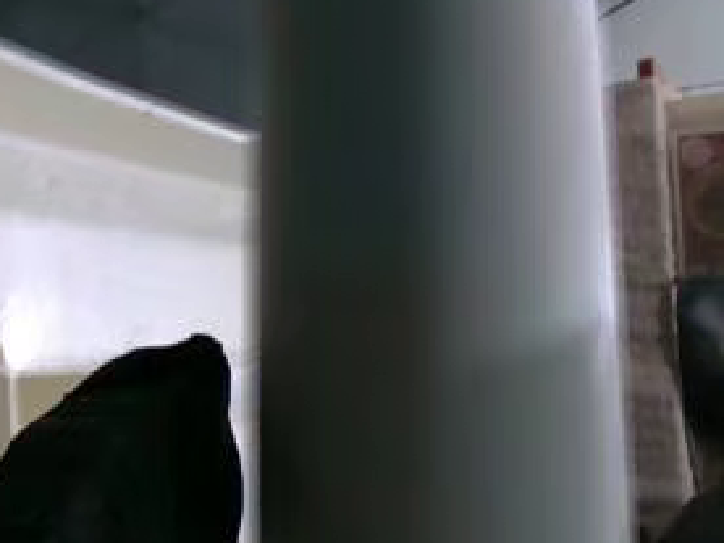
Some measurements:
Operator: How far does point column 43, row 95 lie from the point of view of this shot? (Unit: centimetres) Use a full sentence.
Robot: By my estimate, point column 43, row 95 is 23.5 cm from the camera.
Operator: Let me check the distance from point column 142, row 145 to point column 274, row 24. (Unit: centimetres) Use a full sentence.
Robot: The actual distance between point column 142, row 145 and point column 274, row 24 is close to 17.7 cm.
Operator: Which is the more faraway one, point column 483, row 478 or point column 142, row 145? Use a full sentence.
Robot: In terms of distance to the camera, between point column 483, row 478 and point column 142, row 145 the larger belongs to point column 142, row 145.
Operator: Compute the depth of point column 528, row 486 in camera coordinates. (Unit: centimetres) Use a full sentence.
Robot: The camera sees point column 528, row 486 at a depth of 8.0 cm.
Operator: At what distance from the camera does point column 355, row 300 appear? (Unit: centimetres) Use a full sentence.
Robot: Relative to the camera, point column 355, row 300 sits at a depth of 8.6 cm.
